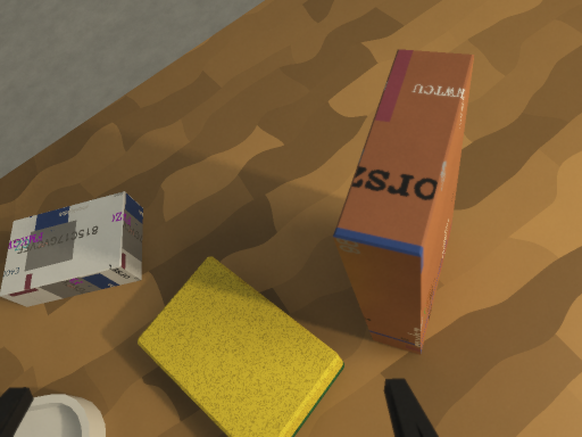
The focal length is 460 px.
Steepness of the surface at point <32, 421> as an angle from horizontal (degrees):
0
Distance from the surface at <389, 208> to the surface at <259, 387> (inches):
6.1
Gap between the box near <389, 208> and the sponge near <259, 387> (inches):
0.9
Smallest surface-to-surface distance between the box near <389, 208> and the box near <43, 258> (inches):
6.8
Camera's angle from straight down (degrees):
31
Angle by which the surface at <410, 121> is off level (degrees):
0
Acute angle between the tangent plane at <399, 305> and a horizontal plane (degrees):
90
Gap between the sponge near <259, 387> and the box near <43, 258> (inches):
1.8
